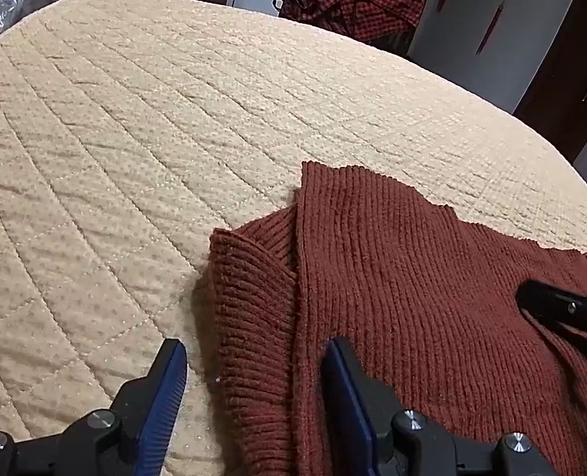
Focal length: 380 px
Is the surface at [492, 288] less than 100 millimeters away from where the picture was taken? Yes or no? No.
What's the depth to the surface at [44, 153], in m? Roughly 0.154 meters.
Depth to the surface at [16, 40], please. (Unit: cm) Roughly 23.3 centimeters.
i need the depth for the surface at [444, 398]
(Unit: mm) Roughly 120 millimeters.
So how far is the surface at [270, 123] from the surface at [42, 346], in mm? Roughly 190 millimeters.
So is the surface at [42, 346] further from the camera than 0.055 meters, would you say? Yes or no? Yes.
